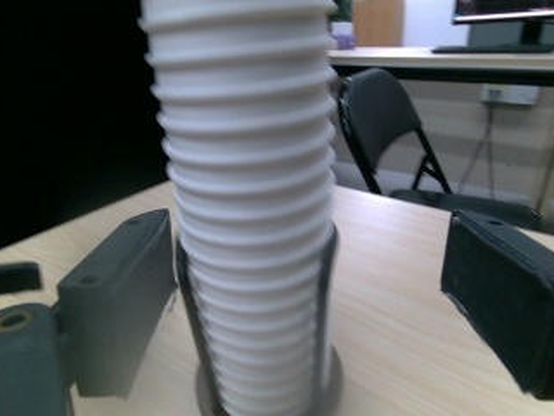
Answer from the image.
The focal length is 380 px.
> Depth to the spot at <480, 89>, please. Answer in centimeters. Roughly is fine. Tell me briefly.
The depth is 139 centimetres.
> Depth to the spot at <438, 111>, please. Answer in centimeters. Roughly is fine. Tell me briefly.
The depth is 151 centimetres.
> Depth to the spot at <409, 352>, please. Answer in centimeters. Roughly is fine. Tell me briefly.
The depth is 30 centimetres.
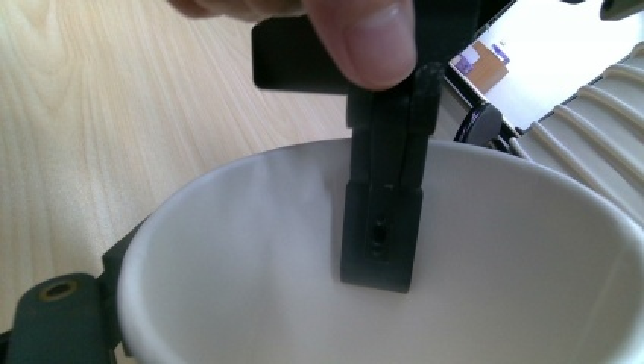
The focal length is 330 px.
> Depth to the spot at <113, 170>, please. Answer in centimeters. Roughly is fine. Tell me briefly.
The depth is 17 centimetres.
> Depth to the spot at <82, 229>, please. Answer in centimeters. Roughly is fine. Tell me briefly.
The depth is 14 centimetres.
> Depth to the spot at <635, 112>, please. Answer in centimeters. Roughly is fine. Tell me briefly.
The depth is 14 centimetres.
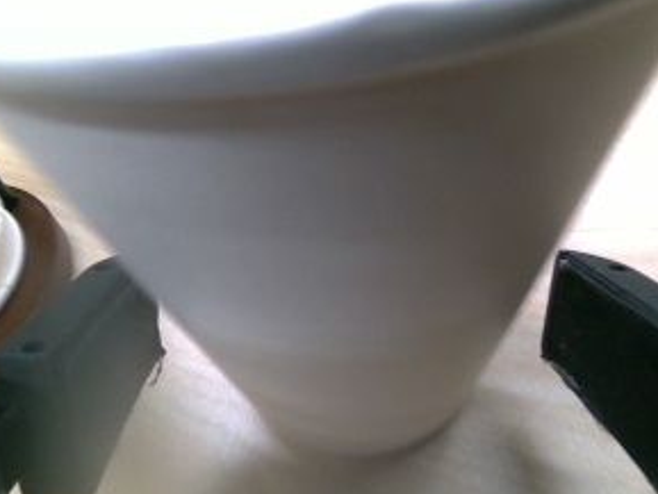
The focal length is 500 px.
> Depth to the spot at <269, 465>, please. Answer in centimeters. Roughly is fine. Tell me briefly.
The depth is 12 centimetres.
> Depth to the spot at <426, 460>, please. Answer in centimeters. Roughly is fine. Tell me briefly.
The depth is 11 centimetres.
> Depth to the spot at <620, 449>, please. Answer in centimeters. Roughly is fine. Tell me briefly.
The depth is 11 centimetres.
